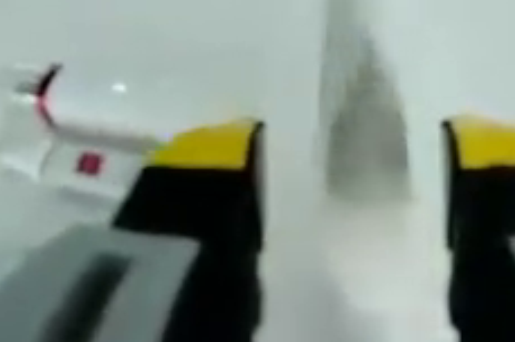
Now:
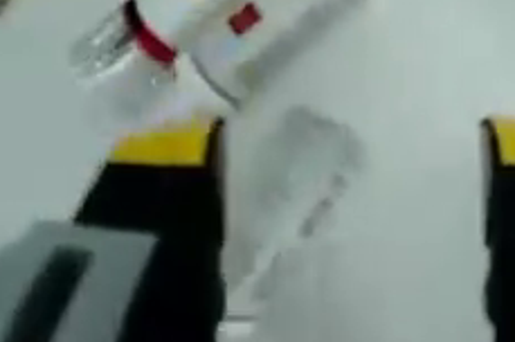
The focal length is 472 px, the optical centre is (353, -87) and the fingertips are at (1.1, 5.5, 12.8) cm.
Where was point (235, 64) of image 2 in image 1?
[60, 182]
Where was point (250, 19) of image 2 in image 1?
[93, 167]
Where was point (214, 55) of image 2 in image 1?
[58, 164]
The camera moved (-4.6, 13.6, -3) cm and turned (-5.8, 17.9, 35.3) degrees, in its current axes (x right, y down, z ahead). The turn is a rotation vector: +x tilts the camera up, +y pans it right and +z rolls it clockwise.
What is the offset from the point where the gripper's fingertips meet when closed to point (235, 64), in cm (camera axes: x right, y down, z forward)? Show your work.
Match in image 1: (60, 182)
Lens distortion: too large to triangulate
Depth by eye ≈ 18.6 cm
Right of the camera ≈ -5.0 cm
Down from the camera ≈ 6.3 cm
From the fingertips = (right, down, depth) - fingertips = (-5.0, 6.3, 18.6) - (1.1, 5.5, 12.8) = (-6.1, 0.8, 5.8) cm
Between the fingers? no
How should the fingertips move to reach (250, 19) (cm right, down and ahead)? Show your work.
Match in image 1: (93, 167)
Lens distortion: too large to triangulate
Depth by eye ≈ 19.6 cm
Right of the camera ≈ -4.4 cm
Down from the camera ≈ 4.6 cm
From the fingertips = (right, down, depth) - fingertips = (-4.4, 4.6, 19.6) - (1.1, 5.5, 12.8) = (-5.5, -0.9, 6.8) cm
Between the fingers? no
